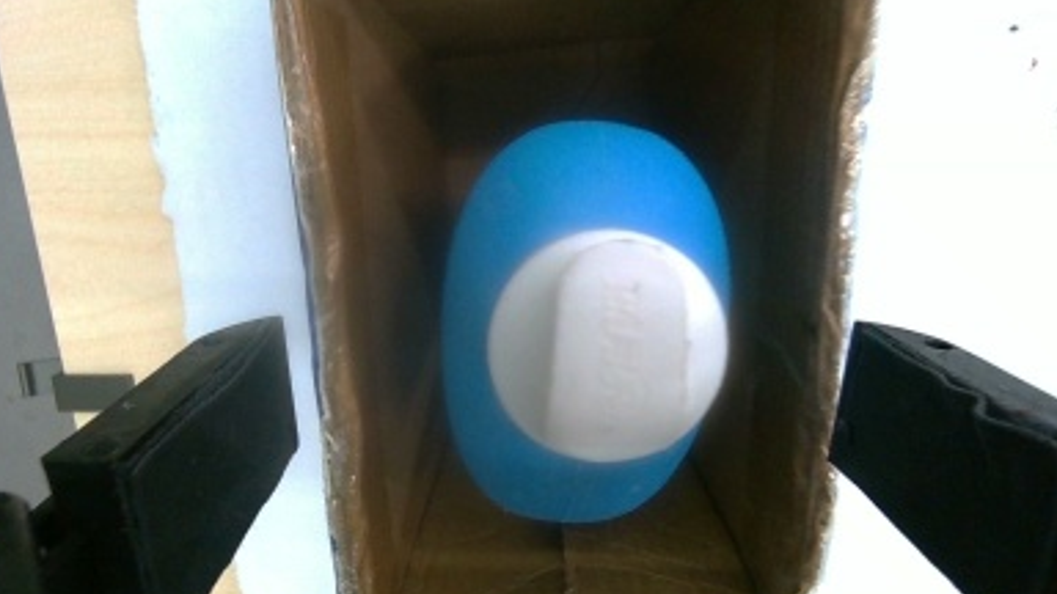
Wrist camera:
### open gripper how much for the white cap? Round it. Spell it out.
three centimetres

